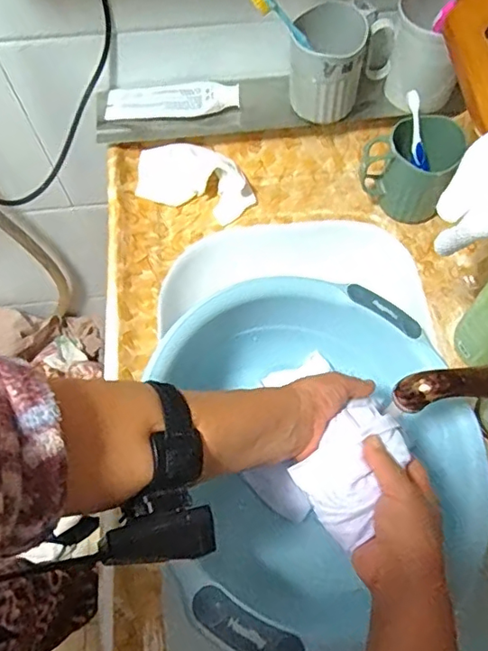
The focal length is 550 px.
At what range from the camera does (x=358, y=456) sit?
44.9 centimetres

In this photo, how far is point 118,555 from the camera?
0.34 metres

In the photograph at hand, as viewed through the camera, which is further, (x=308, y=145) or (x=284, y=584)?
(x=308, y=145)

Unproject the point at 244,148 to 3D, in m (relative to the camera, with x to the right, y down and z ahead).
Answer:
(0.002, -0.238, 0.737)

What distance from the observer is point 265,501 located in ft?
1.98

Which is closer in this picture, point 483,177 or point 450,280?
point 483,177

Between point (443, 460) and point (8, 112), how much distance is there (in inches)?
28.49

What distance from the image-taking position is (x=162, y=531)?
0.35 meters

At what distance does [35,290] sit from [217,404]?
0.98 meters

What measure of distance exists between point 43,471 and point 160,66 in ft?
1.95

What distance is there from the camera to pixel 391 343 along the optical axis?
631 millimetres

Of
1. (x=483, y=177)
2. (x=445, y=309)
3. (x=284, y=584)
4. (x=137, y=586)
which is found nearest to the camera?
(x=483, y=177)

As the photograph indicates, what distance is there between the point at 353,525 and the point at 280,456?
0.267ft

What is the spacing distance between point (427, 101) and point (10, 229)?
68.4 cm

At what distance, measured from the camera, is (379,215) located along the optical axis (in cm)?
72.0

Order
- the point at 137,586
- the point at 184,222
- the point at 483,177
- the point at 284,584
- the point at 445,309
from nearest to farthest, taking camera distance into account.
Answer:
the point at 483,177 → the point at 137,586 → the point at 284,584 → the point at 445,309 → the point at 184,222

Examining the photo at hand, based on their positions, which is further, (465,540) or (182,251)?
(182,251)

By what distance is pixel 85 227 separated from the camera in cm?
118.1

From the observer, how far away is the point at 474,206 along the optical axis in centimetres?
38.7

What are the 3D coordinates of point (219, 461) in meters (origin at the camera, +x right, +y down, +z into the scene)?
(-0.017, 0.096, 0.388)

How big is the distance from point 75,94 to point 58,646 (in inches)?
38.45

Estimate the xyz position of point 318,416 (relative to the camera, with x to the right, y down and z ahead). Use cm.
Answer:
(6.4, 7.7, 46.6)

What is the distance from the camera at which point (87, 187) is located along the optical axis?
2.932 ft
